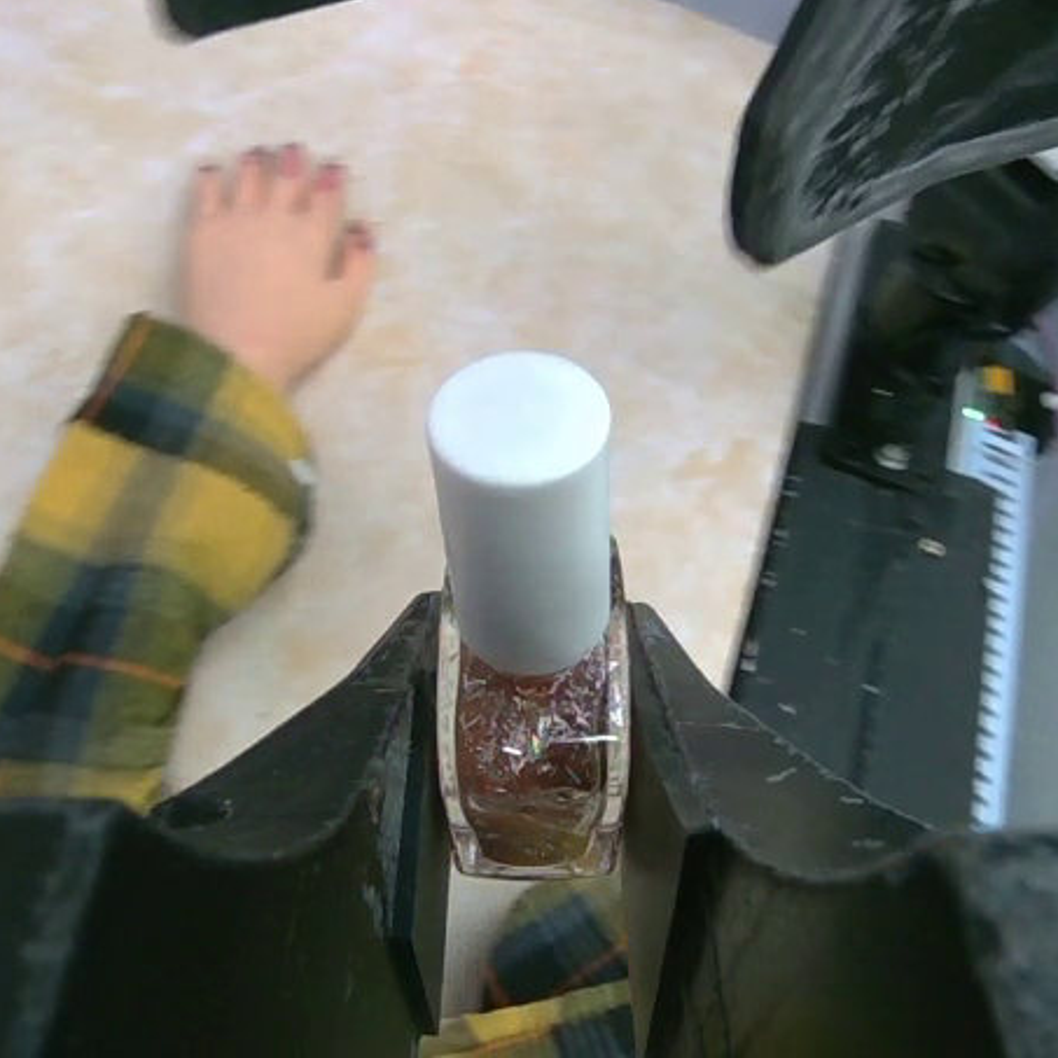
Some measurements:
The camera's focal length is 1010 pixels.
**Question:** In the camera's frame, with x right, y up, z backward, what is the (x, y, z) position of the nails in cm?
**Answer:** -12.4, 17.3, -52.0

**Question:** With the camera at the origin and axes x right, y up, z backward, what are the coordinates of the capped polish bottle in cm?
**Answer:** 0.0, -2.8, -10.6

